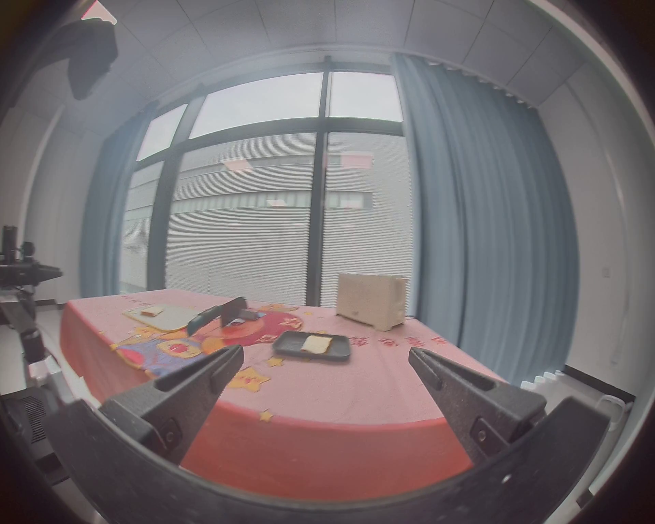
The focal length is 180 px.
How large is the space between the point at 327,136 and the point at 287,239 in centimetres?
78.6

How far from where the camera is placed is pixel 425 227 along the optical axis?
891 millimetres

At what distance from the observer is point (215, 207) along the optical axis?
3.970 ft

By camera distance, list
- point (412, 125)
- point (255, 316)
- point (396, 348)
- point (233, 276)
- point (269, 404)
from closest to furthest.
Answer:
point (269, 404) → point (396, 348) → point (255, 316) → point (412, 125) → point (233, 276)

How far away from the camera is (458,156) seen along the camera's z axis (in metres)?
0.851

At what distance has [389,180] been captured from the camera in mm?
1071

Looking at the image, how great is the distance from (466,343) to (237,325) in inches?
45.92

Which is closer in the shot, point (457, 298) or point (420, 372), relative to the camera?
point (420, 372)

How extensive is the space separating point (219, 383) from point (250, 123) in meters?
1.757

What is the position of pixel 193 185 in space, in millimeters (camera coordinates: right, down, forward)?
(-1145, -662, 1239)

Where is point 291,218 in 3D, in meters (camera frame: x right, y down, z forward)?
(-0.237, -0.292, 1.157)

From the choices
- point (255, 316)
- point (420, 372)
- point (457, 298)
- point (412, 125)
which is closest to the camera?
point (420, 372)

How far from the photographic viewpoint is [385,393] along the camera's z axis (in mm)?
223

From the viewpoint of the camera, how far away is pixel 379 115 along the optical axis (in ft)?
3.535

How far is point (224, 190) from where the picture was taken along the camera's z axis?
1.203 meters

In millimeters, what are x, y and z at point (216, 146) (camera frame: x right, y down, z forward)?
(-951, -1003, 1219)

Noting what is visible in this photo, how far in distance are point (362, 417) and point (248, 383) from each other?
6.69 inches

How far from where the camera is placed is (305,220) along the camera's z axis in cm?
114.6

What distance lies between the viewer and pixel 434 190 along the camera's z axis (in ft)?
2.764

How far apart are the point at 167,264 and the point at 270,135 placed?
141.5cm

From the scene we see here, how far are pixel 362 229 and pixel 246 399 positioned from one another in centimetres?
103.3

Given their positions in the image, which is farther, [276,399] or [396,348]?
[396,348]

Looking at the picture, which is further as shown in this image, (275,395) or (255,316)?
(255,316)
